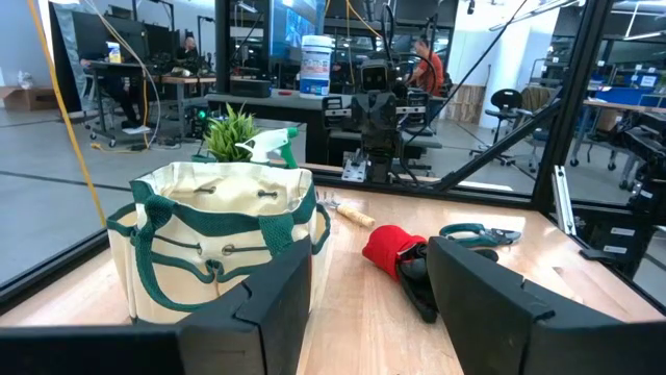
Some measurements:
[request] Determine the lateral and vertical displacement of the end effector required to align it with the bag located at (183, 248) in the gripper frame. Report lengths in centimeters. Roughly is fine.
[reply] Left 12 cm, down 6 cm
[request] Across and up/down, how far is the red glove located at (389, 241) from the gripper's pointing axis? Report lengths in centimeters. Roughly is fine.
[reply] Right 6 cm, down 16 cm
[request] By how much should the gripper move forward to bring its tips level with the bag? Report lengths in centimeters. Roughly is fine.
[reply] 11 cm
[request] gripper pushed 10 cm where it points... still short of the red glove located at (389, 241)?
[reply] Yes
